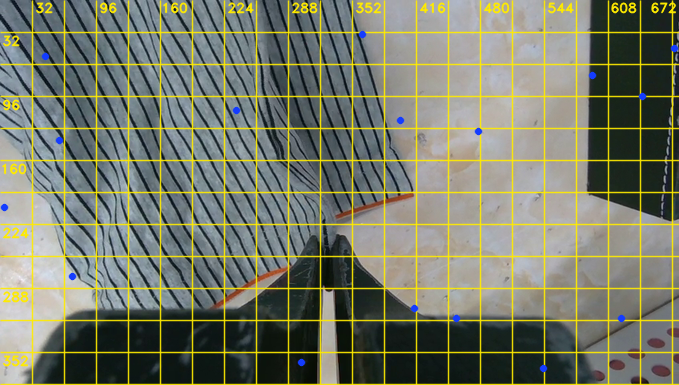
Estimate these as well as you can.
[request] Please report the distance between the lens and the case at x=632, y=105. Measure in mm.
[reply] 170 mm.
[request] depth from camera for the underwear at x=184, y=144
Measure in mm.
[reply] 165 mm.
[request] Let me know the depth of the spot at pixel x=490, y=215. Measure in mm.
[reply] 206 mm.
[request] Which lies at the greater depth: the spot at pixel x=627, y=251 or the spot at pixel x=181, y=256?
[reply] The spot at pixel x=627, y=251.
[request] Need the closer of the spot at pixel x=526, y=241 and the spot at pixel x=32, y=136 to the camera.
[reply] The spot at pixel x=32, y=136.
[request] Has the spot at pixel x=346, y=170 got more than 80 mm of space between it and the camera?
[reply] Yes.
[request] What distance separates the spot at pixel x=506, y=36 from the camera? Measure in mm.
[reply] 178 mm.
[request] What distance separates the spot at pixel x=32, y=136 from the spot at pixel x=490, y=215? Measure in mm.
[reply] 237 mm.
